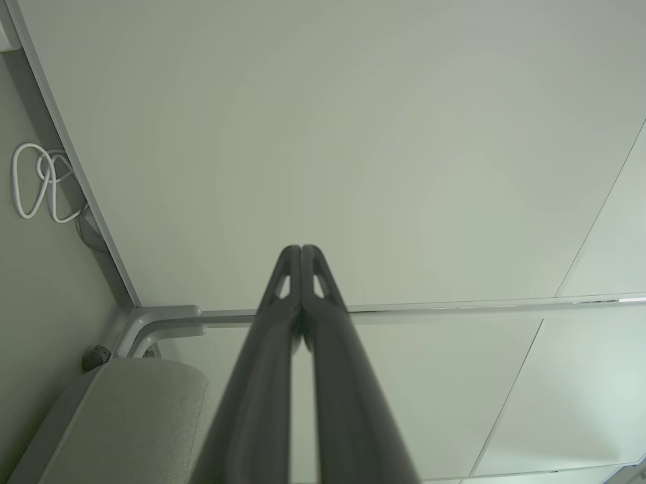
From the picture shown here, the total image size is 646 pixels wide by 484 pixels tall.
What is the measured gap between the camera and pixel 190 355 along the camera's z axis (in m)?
1.042

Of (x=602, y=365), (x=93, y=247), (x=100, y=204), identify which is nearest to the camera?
(x=100, y=204)

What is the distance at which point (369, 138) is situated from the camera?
26.34 inches

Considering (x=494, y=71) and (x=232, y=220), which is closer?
(x=494, y=71)

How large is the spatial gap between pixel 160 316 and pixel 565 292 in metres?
1.141

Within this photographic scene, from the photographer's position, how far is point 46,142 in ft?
2.180

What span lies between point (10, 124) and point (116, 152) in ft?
0.616

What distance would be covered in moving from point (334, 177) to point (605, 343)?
1037mm

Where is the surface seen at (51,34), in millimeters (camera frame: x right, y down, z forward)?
(-476, -365, 529)

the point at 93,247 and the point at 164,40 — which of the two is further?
the point at 93,247

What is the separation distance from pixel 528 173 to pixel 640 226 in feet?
1.222

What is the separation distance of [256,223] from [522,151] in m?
0.597

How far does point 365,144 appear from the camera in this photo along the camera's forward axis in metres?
0.675

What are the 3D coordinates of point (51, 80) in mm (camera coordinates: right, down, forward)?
(-505, -301, 568)

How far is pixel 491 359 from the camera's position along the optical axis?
1096mm

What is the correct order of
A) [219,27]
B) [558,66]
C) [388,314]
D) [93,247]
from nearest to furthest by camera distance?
[219,27], [558,66], [93,247], [388,314]

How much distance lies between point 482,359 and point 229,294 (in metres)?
0.834

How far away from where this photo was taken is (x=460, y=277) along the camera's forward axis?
0.893 meters

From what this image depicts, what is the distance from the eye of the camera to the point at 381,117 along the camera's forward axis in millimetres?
646

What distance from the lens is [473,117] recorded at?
65.3 centimetres

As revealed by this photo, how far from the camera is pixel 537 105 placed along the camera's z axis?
2.109 ft

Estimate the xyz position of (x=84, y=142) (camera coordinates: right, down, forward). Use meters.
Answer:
(-0.486, -0.203, 0.640)

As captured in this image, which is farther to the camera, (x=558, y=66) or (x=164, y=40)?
(x=558, y=66)
